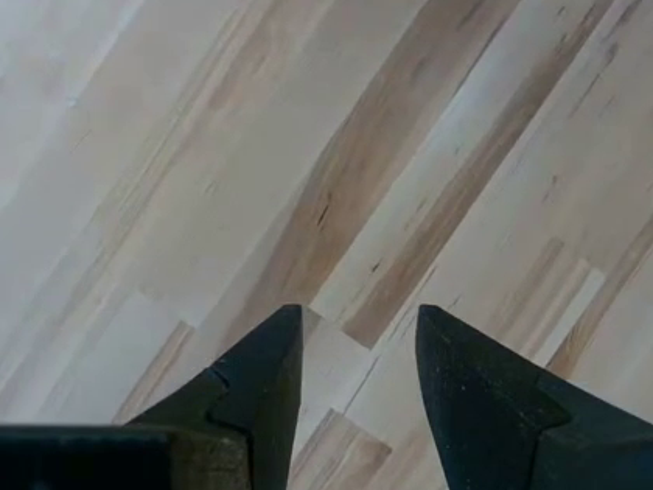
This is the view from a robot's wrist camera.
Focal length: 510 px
Where along the depth axis is the spot at (459, 478), counting from the camera in millimetres?
=> 85 millimeters.
Need to know how much deeper the spot at (75, 355) is than the spot at (279, 375). In millimetres, please.
=> 218 millimeters.
Where along the depth axis is the spot at (55, 291), counting from the camera in millimetres?
=> 290 millimeters.
What's the distance to the spot at (577, 11) from the camera position in millimetres?
=> 288 millimeters.
Looking at this photo, what's the depth of the spot at (529, 7) in millimetres?
=> 288 millimeters.
How far is the spot at (529, 7) to the spot at (577, 11) in millimetres?
=> 28 millimeters.
the camera and the spot at (403, 287) less than 600 millimeters apart? (yes/no)
=> Yes.
